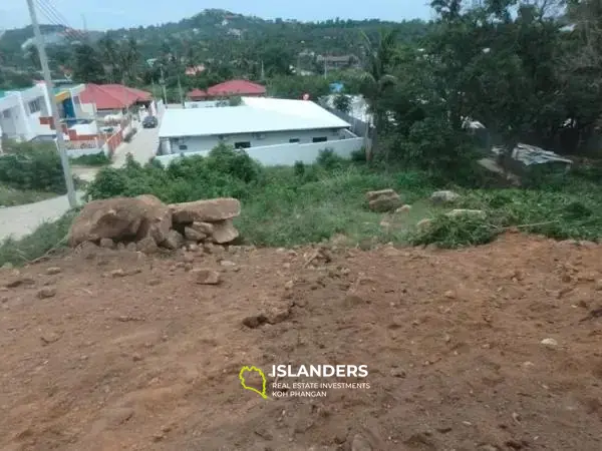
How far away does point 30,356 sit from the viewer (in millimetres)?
3880

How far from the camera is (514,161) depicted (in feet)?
59.1

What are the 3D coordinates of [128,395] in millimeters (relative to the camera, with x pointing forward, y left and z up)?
(3224, 1133, -1120)

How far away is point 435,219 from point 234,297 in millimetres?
3505

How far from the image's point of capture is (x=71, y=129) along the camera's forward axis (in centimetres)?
2821

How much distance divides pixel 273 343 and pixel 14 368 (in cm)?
198

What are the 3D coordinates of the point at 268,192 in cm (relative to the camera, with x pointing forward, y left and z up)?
(1356, 90, 90)

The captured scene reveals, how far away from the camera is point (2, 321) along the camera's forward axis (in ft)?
15.0

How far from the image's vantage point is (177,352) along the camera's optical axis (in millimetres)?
3775

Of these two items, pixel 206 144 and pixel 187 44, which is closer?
pixel 206 144

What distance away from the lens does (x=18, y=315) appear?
4661mm

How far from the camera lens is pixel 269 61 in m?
53.9

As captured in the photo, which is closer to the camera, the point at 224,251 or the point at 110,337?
the point at 110,337

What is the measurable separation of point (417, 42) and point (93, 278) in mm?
16563

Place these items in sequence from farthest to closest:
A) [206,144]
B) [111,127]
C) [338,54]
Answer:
[338,54] → [111,127] → [206,144]

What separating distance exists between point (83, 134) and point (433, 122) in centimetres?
2065

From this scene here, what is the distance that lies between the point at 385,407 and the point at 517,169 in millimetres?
16898

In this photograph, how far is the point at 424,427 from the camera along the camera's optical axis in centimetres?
260

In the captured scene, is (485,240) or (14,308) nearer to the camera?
(14,308)

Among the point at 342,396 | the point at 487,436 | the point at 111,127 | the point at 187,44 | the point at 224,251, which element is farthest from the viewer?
the point at 187,44

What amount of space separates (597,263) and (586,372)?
258cm

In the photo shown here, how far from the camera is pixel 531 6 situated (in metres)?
15.2

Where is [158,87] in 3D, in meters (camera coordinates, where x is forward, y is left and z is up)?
(53.14, 15.51, 14.97)
